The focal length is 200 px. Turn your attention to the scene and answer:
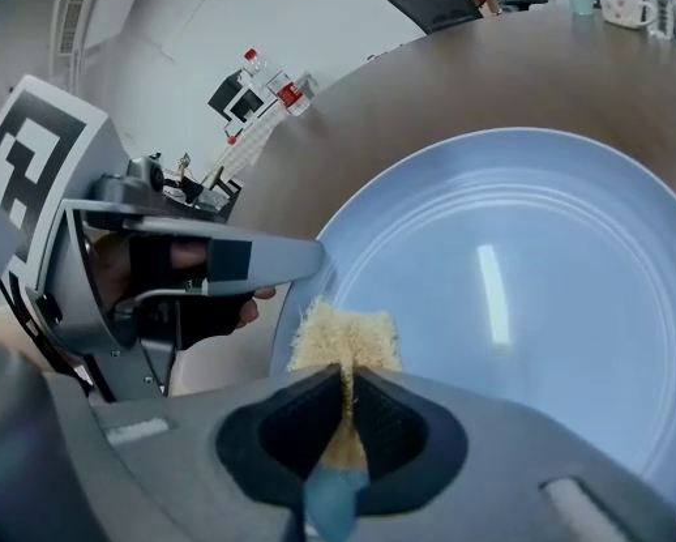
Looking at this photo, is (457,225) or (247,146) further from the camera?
(247,146)

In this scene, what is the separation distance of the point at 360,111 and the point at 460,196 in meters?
0.264

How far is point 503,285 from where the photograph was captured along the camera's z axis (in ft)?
0.295

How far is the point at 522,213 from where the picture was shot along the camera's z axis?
0.092 m

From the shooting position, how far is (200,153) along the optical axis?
8.147ft

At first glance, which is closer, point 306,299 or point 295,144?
point 306,299

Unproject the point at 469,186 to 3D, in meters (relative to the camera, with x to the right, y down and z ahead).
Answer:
(0.090, -0.058, 0.115)

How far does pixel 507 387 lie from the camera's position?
0.236 feet

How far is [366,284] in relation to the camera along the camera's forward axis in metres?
0.136

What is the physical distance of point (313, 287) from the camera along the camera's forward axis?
0.138 metres

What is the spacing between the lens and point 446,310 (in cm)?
10.3

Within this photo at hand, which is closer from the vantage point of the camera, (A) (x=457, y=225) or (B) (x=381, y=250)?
(A) (x=457, y=225)

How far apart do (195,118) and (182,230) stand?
3511 mm

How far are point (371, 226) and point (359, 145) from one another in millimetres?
152

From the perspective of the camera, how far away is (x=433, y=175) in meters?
0.125

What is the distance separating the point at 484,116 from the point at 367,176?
13.4 centimetres

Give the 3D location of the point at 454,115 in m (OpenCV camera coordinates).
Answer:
(0.120, -0.161, 0.155)

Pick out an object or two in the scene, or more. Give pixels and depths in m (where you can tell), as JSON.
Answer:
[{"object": "yellow sponge", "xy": [342, 345], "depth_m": 0.117}, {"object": "plate", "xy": [548, 291]}]
